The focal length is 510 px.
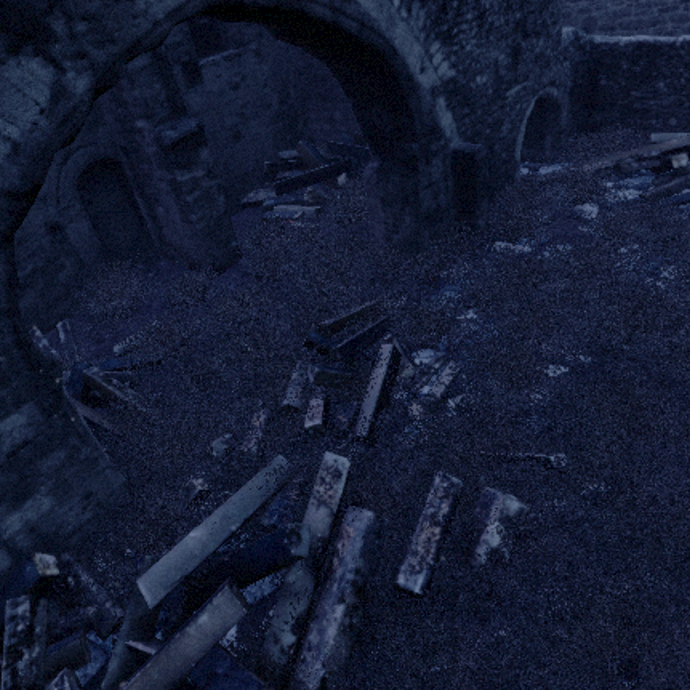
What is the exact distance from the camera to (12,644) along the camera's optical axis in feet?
11.0

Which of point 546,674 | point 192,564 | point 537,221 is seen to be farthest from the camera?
point 537,221

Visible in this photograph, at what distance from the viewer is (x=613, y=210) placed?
6.77 m

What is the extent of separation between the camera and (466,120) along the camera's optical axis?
6286mm

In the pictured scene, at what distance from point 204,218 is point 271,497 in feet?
14.9

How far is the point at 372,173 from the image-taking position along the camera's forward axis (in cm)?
624

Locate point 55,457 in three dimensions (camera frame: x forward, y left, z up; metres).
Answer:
(3.72, 2.17, -0.83)

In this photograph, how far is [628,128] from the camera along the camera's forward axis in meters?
8.51

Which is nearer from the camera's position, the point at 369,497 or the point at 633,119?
the point at 369,497

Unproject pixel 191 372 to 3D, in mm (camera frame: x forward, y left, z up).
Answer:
(5487, 1692, -279)

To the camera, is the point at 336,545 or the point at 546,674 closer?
the point at 546,674

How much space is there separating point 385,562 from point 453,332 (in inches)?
101

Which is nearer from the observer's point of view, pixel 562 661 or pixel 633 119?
pixel 562 661

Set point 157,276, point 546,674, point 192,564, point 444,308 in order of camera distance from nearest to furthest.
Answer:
point 546,674
point 192,564
point 444,308
point 157,276

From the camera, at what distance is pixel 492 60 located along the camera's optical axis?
6.24 m

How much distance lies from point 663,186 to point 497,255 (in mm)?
2898

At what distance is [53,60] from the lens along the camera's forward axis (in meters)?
2.77

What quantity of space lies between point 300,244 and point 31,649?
584 cm

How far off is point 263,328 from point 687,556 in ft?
13.9

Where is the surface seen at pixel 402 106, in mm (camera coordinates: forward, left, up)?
(5440, -610, 2609)

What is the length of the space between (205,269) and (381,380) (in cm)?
407

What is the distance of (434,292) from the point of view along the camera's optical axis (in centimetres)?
626

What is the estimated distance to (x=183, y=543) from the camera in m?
3.77
